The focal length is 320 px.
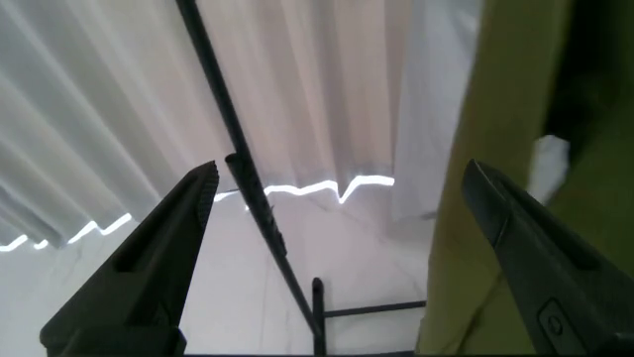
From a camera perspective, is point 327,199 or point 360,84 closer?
point 360,84

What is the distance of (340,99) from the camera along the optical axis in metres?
1.130

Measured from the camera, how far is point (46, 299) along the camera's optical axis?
4.093 feet

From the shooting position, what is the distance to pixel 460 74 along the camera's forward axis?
19.69 inches

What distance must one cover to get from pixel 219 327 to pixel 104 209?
0.786 metres

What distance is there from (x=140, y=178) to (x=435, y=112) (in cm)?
118.3

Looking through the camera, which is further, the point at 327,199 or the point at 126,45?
the point at 327,199

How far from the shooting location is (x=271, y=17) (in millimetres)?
940

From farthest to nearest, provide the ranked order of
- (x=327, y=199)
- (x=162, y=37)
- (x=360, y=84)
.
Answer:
1. (x=327, y=199)
2. (x=360, y=84)
3. (x=162, y=37)

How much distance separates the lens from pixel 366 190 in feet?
4.500

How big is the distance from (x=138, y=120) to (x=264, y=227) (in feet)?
2.693

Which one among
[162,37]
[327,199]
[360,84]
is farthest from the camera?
[327,199]

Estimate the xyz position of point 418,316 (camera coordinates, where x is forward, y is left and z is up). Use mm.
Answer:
(972, -317, -413)

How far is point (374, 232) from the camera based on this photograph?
1220 millimetres

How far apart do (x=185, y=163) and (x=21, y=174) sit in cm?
62.9

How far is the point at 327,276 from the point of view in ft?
3.677

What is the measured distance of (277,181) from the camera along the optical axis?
1.408m

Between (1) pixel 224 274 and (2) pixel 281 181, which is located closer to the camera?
(1) pixel 224 274

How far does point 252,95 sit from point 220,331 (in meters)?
0.801

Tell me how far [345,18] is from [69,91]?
91.4 centimetres

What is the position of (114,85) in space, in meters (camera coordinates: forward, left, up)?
(1.039, 0.659, 0.315)

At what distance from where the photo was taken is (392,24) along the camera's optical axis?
97.6 cm

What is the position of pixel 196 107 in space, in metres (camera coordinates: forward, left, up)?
(1.113, 0.413, 0.259)
